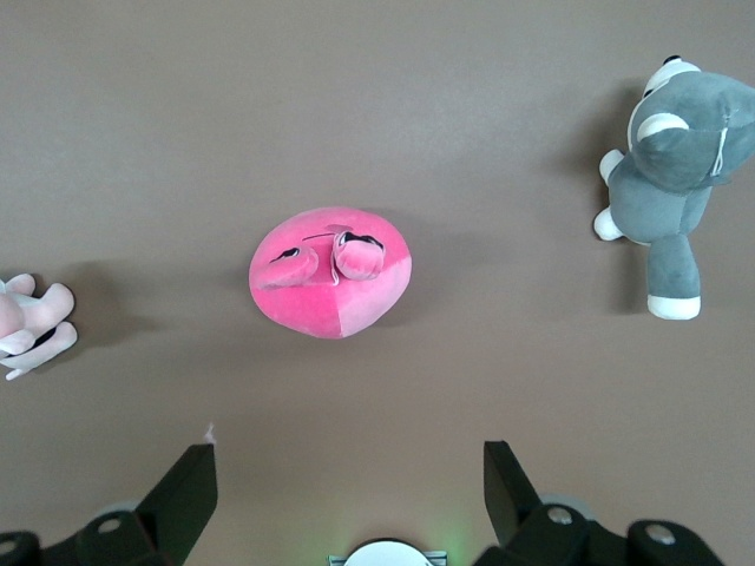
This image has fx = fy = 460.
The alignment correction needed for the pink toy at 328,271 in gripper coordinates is 0.038 m to the left and 0.039 m up.
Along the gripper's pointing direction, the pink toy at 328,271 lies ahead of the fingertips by 0.297 m.
